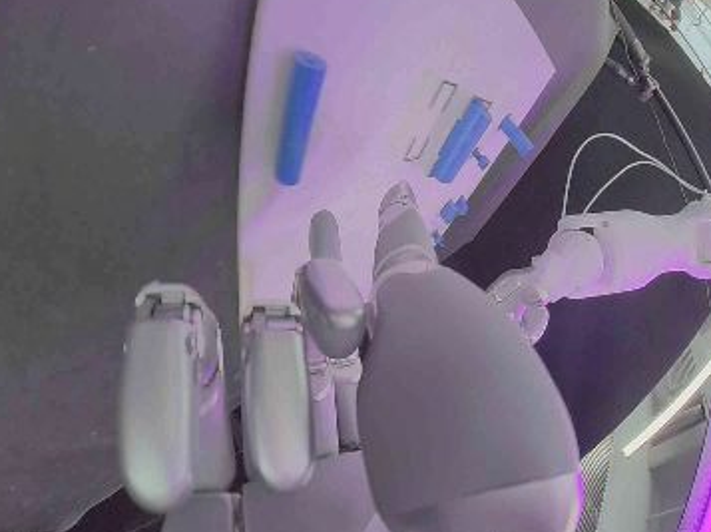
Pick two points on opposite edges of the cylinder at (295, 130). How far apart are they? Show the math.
Physical size ≈ 4.7 cm
Edges: (285, 184), (311, 55)
Size in the image = √((311 − 285)² + (184 − 55)²) = 132 px
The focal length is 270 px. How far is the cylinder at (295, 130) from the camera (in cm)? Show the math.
Distance = focal length × physical size / size in the image = 270 × 4.7 / 132 = 9.6 cm
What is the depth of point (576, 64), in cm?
31.6
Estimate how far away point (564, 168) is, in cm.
63.5
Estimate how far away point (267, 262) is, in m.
0.173
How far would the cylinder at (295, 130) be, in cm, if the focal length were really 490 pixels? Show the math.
Distance = focal length × physical size / size in the image = 490 × 4.7 / 132 = 17.4 cm
